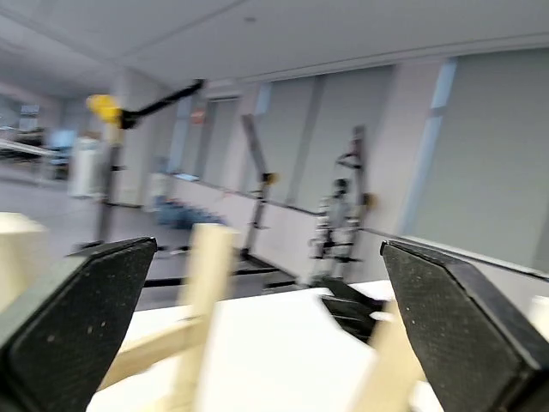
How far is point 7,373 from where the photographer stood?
4.1 centimetres

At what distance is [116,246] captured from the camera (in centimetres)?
7.6

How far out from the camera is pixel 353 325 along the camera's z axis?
229 mm

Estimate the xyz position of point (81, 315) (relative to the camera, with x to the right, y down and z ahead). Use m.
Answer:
(-0.044, 0.021, 0.060)

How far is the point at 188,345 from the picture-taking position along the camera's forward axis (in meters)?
0.209

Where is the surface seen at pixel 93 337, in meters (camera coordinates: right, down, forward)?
(-0.044, 0.028, 0.064)

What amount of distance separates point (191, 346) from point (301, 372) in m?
0.309

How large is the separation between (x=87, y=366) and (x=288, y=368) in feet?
1.477

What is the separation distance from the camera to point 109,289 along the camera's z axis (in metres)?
0.071

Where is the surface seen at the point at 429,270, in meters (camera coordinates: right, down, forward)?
(0.042, 0.012, 0.070)

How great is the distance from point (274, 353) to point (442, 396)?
1.534 feet

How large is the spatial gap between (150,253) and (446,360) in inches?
3.70

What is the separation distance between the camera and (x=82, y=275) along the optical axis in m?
0.061

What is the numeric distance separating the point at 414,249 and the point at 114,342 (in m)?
0.092

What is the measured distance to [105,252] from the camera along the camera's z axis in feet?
0.232

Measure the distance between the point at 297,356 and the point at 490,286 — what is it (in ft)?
1.615

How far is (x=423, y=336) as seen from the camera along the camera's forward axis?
0.072 metres

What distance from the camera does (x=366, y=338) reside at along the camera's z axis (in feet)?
0.741
